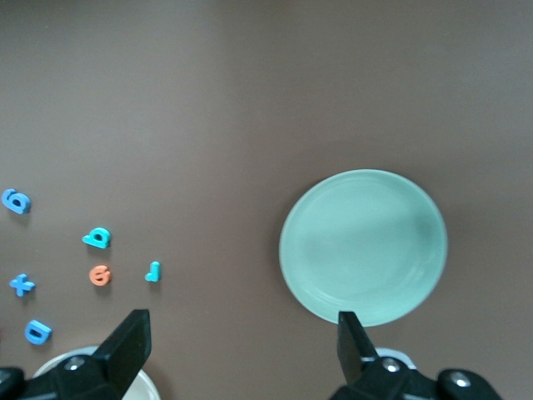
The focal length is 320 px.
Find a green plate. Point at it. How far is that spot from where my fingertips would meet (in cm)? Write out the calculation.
Where the fingertips would meet: at (247, 318), depth: about 16.4 cm
Green plate: at (363, 243), depth: about 40.6 cm
Forward = object depth - fingertip depth = 40.6 - 16.4 = 24.2 cm
Right of the fingertips: about 13.0 cm
Down from the fingertips: about -0.6 cm
Distance = sqrt(forward^2 + right^2 + down^2) = sqrt(24.2^2 + 13.0^2 + (-0.6)^2) = 27.5 cm
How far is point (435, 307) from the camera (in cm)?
41.9
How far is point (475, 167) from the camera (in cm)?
38.8
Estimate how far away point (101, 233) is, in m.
0.424
